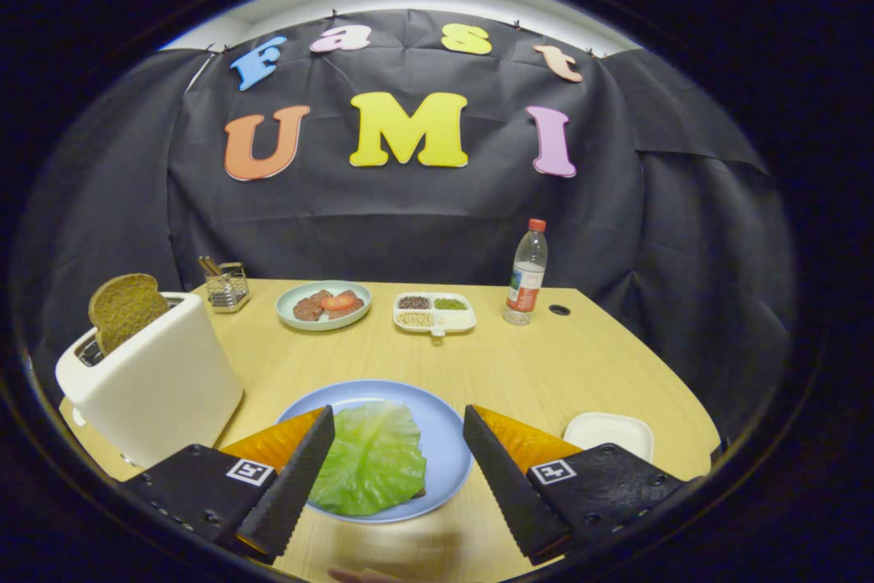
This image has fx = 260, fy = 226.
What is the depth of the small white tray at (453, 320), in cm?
52.3
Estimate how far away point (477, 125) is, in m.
0.634
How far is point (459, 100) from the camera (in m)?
0.595
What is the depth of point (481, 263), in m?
0.822
